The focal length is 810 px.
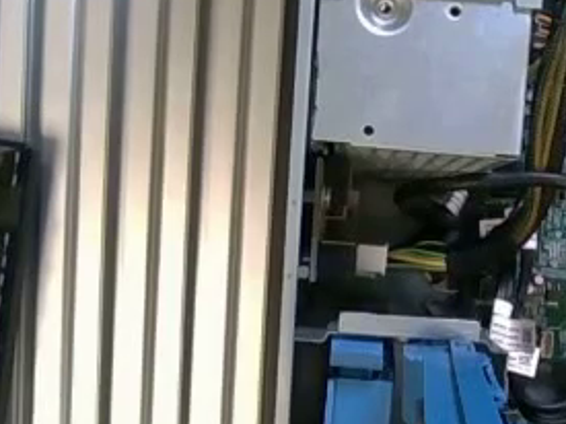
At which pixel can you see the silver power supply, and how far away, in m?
(431, 33), 0.245 m

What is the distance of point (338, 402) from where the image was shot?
254mm

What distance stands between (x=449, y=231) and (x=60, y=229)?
7.65 inches

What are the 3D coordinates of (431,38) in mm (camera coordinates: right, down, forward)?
(45, -52, 245)

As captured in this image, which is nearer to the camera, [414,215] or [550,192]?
[550,192]

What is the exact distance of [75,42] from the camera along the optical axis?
42.8cm

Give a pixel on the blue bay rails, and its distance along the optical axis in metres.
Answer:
[365,410], 0.254 metres

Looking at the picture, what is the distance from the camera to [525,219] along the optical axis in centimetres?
31.5

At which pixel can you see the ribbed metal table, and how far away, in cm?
(145, 217), 42.3 cm

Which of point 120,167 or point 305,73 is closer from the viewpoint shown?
point 305,73

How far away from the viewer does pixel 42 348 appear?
42.8cm

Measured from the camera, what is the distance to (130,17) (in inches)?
16.76

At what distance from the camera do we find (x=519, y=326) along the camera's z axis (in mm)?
327

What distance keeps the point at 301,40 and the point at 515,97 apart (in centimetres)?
6.6

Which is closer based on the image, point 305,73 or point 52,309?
point 305,73

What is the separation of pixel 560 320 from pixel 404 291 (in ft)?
0.344

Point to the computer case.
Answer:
(301, 114)

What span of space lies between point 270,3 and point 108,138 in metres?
0.105

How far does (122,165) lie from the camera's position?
425mm

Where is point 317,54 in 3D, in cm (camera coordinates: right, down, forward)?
(1.1, -4.6, 24.8)

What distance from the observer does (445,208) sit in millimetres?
389
